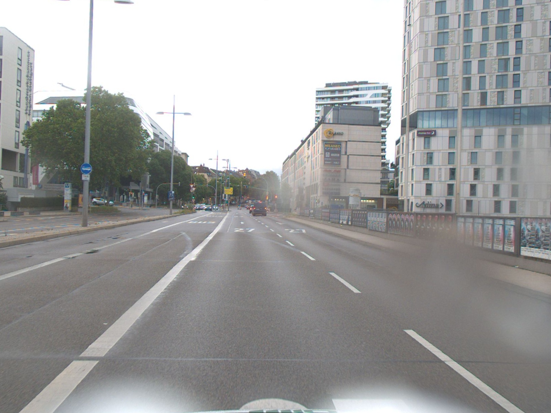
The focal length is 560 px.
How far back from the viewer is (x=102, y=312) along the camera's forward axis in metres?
7.97

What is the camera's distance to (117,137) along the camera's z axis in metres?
75.1

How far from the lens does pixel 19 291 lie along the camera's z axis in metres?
9.70

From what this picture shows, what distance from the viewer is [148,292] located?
986cm

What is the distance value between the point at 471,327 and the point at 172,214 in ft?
213

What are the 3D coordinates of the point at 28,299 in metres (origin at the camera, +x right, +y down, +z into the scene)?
(-3.98, 1.44, 8.91)

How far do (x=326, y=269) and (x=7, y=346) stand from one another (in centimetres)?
882

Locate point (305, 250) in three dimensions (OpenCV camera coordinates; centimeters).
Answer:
(109, 152, 2005)

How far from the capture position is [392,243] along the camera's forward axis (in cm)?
2287

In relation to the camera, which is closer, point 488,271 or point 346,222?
point 488,271

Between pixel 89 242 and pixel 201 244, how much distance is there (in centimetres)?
460

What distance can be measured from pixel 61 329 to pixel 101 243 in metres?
15.9

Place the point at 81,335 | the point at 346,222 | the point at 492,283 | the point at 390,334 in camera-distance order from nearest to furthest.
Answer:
1. the point at 81,335
2. the point at 390,334
3. the point at 492,283
4. the point at 346,222

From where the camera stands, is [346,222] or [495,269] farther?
[346,222]

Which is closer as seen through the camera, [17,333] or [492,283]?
[17,333]

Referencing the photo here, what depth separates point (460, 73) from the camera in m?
18.6

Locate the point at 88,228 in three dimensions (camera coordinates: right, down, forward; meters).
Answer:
(-10.32, 1.18, 30.46)

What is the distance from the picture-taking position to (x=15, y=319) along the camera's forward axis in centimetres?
749

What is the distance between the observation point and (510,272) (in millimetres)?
12727

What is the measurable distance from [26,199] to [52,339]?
2813 inches

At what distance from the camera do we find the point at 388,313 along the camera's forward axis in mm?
8187

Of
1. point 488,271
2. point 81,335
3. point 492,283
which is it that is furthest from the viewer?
point 488,271

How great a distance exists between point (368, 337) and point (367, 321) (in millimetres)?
969
